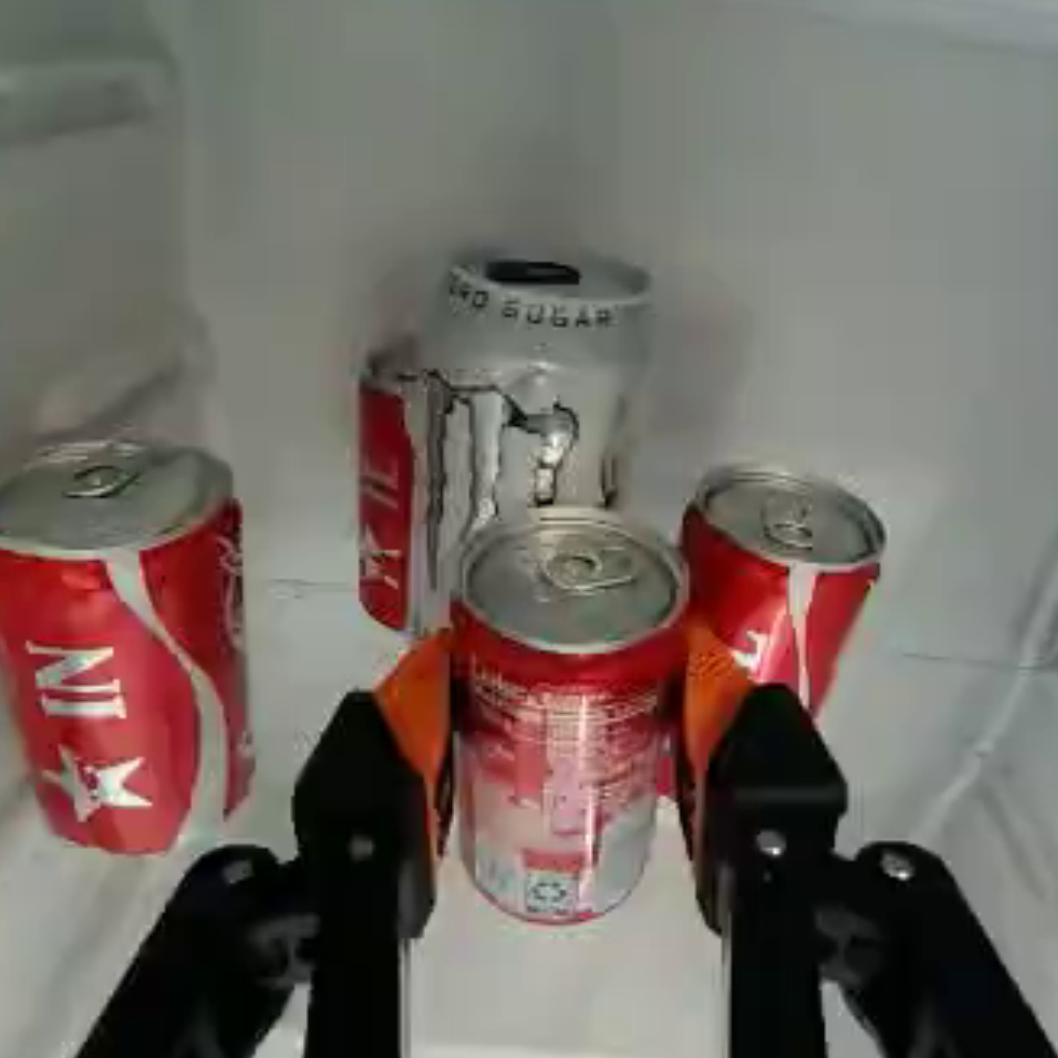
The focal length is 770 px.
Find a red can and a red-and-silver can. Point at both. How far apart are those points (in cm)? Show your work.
Red can: at (781, 548), depth ≈ 20.7 cm
Red-and-silver can: at (98, 548), depth ≈ 16.5 cm
Gap across the image ≈ 15.8 cm
Depth gap = 20.7 - 16.5 = 4.2 cm
Total distance = √(gap across the image² + depth gap²) = √(15.8² + 4.2²) = 16.3 cm
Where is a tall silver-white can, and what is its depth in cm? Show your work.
Location: (532, 351)
Opposite edges: (422, 439), (625, 452)
Size in pixels = √((625 - 422)² + (452 - 439)²) = 203 px
True size ≈ 5.4 cm
Distance from the camera = focal length × true size / size in pixels = 770 × 5.4 / 203 = 20.5 cm
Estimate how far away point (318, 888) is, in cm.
12.1
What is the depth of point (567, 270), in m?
0.214
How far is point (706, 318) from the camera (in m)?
0.293
